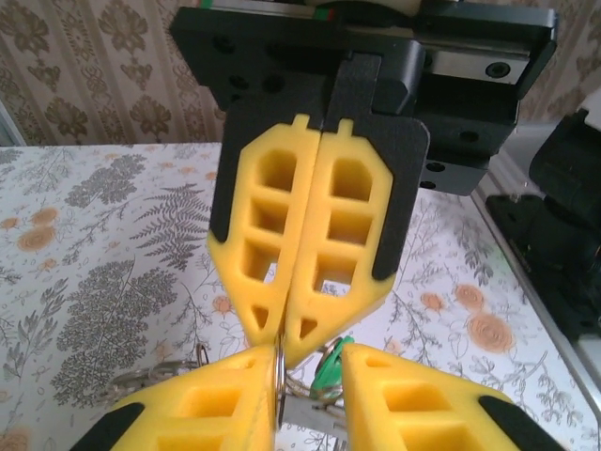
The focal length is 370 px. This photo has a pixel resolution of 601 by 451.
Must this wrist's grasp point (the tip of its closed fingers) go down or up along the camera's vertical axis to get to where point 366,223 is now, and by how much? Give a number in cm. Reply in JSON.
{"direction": "up", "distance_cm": 3.5}

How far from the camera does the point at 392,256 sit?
0.294 ft

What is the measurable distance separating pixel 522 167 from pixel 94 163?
24.88 inches

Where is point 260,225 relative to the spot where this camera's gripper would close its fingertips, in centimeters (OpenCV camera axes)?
(-1.4, -3.4, 1.2)

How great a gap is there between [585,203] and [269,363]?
332mm

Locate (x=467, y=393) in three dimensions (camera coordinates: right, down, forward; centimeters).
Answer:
(2.9, 3.0, 6.5)

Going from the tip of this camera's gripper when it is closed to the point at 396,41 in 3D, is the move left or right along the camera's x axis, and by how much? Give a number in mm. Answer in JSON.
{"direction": "right", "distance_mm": 22}

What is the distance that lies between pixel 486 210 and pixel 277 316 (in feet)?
1.412

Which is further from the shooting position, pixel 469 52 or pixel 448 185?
pixel 448 185

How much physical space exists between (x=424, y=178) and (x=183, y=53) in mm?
94

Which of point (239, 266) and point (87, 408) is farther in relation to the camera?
point (87, 408)

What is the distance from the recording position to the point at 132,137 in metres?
0.636

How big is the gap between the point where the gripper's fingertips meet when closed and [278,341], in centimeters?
1.0

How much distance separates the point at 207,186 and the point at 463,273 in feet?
1.105

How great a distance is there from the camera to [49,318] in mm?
344

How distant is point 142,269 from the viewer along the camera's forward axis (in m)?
0.389

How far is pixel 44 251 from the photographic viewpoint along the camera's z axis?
40.9 cm

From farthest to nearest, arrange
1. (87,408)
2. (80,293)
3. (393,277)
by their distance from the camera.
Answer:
(80,293), (87,408), (393,277)

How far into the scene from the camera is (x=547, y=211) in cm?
35.8

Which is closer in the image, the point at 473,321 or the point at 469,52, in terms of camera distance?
the point at 469,52

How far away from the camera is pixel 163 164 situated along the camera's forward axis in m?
0.536

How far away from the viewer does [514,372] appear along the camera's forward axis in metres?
0.301

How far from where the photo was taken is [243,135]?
0.324 ft

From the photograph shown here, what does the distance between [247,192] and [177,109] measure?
571 millimetres

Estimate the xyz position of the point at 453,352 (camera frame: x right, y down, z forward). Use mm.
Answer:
(129, 110, 315)

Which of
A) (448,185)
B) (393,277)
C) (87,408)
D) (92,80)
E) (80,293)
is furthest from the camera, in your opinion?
(92,80)

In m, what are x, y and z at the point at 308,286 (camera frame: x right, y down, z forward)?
(0.001, 0.016, 0.095)
